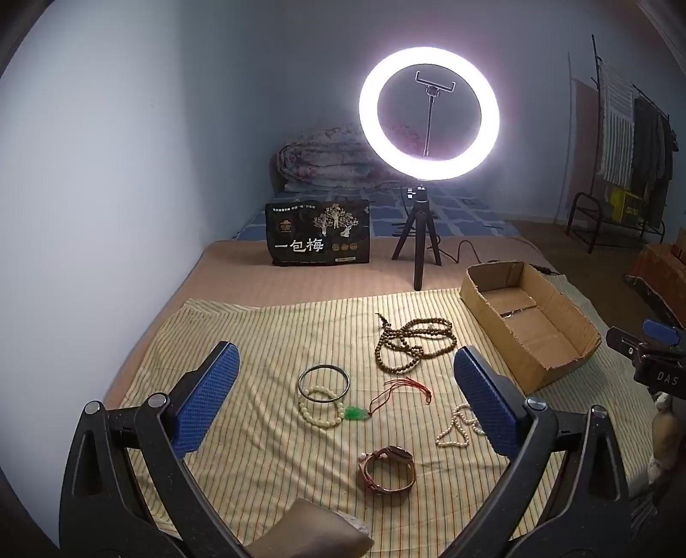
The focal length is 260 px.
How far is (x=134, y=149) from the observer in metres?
0.359

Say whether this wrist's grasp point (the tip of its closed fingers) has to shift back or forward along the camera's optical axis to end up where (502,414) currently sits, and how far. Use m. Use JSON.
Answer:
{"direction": "back", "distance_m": 0.068}

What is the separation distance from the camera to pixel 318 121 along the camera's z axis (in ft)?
4.414

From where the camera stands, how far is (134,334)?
0.391 meters

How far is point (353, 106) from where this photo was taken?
1.304 meters

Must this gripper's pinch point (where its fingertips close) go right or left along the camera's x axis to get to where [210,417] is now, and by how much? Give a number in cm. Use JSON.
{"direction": "left", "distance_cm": 4.8}

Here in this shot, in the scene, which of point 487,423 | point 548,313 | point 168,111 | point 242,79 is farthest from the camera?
point 242,79

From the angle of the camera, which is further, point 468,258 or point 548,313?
point 468,258

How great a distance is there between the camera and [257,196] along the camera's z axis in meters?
1.071

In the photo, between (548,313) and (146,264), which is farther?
(146,264)

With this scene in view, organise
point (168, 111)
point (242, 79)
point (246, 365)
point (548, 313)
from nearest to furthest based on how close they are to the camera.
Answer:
point (246, 365), point (548, 313), point (168, 111), point (242, 79)

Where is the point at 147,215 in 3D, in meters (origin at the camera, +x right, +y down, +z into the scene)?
(-0.409, -0.117, 0.435)

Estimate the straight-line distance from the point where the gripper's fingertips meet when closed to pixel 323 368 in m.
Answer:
0.263

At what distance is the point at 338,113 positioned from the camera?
1.324 meters

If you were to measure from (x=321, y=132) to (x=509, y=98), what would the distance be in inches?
56.20

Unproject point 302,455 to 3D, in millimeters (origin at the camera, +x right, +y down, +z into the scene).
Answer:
(-47, 216, 254)

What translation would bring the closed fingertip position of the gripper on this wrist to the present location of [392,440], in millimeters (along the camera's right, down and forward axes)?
(59, 166, 136)

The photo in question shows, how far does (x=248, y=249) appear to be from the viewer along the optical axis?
27.30 inches

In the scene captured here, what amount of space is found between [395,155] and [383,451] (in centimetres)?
47.1

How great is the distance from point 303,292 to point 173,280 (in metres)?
0.324

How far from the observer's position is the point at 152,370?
13.31 inches

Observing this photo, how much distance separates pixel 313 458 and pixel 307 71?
1.653m

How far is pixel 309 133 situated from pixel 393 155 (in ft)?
2.821

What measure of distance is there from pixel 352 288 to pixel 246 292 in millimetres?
223

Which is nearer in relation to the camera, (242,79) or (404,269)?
(404,269)

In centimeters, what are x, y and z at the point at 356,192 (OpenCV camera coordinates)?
(6.2, -36.7, 120.5)

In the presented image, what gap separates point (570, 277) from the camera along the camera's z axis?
109.2cm
